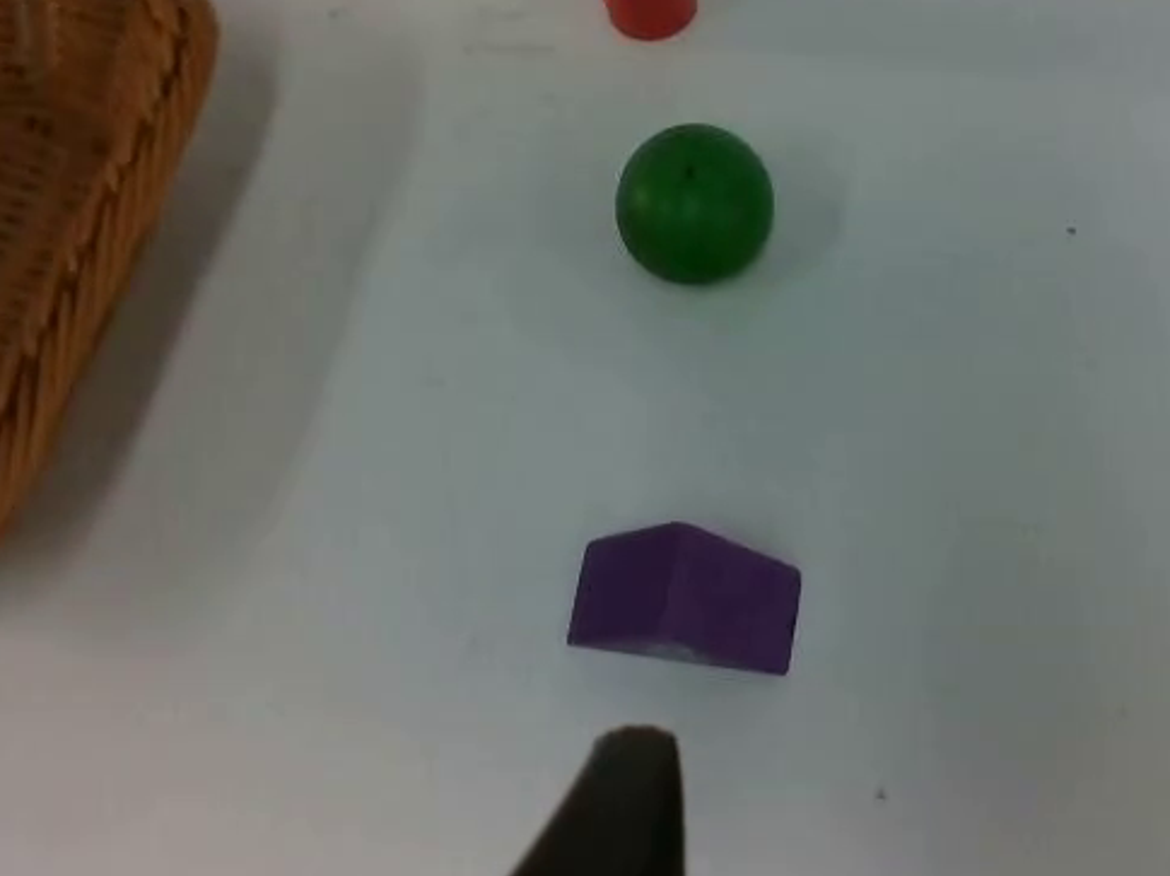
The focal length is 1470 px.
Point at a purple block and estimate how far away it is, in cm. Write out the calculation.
Pixel: (664, 592)
Endpoints: (581, 577), (796, 608)
Size in pixels = sqrt((796 - 581)^2 + (608 - 577)^2) = 217 px
Real size: about 5.7 cm
Distance from the camera = focal length * real size / size in pixels = 1470 * 5.7 / 217 = 38.6 cm
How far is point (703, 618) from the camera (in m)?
0.362
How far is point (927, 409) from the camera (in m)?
0.406
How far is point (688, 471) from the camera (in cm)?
40.3
